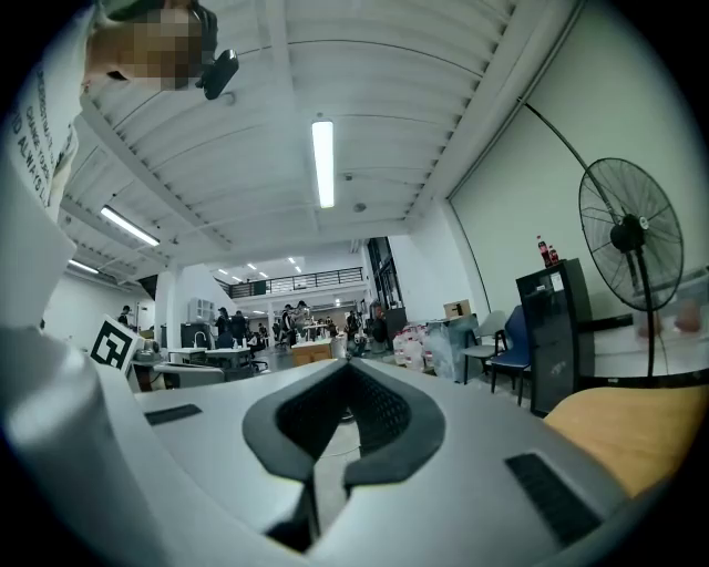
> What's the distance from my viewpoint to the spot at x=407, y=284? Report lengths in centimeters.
approx. 399.8 centimeters
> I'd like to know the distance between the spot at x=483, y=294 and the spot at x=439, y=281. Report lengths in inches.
approx. 31.9 inches
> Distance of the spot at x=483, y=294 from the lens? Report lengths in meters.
approx. 1.969 meters
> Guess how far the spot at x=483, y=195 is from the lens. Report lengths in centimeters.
approx. 170.1 centimeters
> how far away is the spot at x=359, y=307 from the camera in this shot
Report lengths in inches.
approx. 182.9 inches
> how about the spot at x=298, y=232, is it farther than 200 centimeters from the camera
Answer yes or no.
yes
